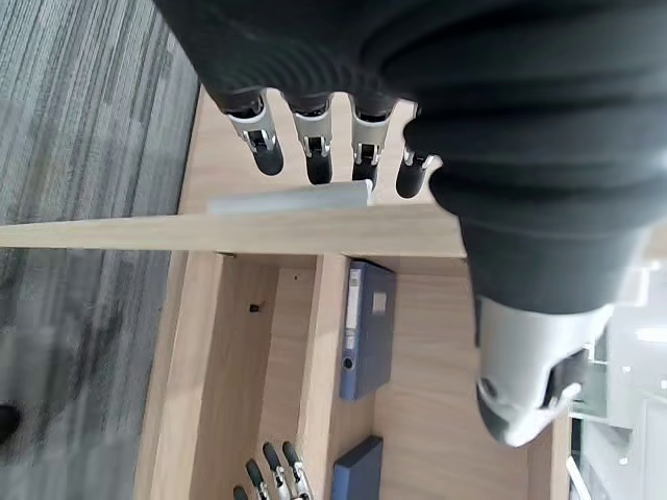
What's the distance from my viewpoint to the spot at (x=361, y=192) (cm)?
Maybe 14.5 cm.
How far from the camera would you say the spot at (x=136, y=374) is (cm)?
Its depth is about 74.4 cm.
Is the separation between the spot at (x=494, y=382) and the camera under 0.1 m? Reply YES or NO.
YES.
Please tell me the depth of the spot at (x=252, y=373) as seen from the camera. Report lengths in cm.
Approximately 95.1 cm.
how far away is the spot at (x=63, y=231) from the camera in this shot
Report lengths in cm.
That's 21.0 cm.
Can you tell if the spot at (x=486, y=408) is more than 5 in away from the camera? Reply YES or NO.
NO.
